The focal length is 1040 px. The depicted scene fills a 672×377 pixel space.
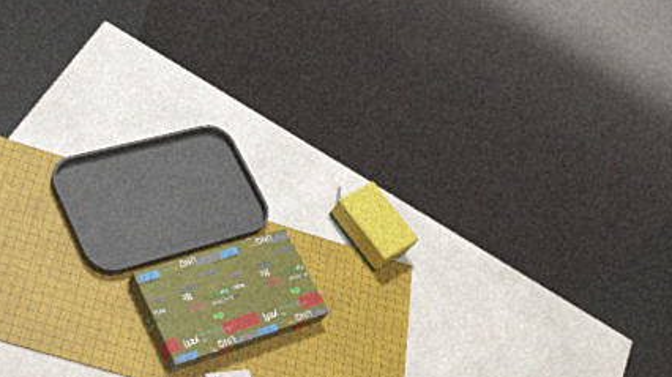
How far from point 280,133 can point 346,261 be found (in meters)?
0.190

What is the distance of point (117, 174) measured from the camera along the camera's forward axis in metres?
1.191

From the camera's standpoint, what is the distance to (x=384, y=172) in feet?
5.468

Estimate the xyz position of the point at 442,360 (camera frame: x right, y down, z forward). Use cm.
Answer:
(12.4, 20.2, 124.0)

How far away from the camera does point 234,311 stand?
1.131 m

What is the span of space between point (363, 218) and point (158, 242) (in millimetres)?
250

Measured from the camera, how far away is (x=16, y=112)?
76.31 inches

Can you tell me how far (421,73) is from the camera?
4.923ft

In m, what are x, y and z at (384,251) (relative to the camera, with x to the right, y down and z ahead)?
(0.056, 0.074, 1.241)

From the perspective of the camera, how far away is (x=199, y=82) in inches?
51.95

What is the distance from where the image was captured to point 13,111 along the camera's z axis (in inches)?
76.27

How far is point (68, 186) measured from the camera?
1.156 meters

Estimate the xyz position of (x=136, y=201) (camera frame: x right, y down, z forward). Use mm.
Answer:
(-228, 14, 1182)

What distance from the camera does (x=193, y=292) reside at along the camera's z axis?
1123 mm
